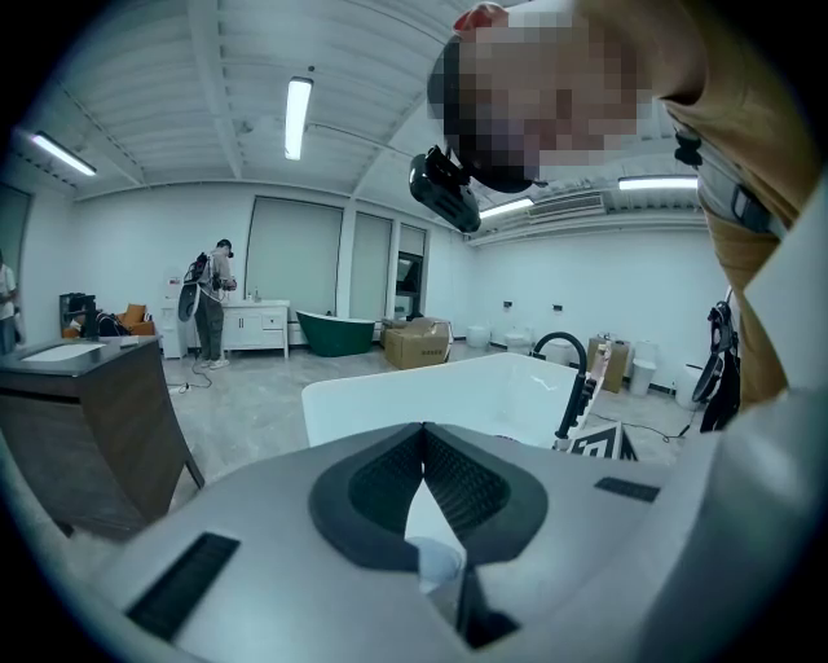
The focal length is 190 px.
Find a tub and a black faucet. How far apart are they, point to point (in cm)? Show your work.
Tub: at (331, 337), depth ≈ 268.8 cm
Black faucet: at (571, 415), depth ≈ 48.1 cm
Offset in the image plane ≈ 171.8 cm
Depth offset = 268.8 − 48.1 = 220.7 cm
Distance = √(offset in the image plane² + depth offset²) = √(171.8² + 220.7²) = 279.7 cm
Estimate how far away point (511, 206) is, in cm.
254.1
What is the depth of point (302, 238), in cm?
284.6
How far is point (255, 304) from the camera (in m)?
2.19
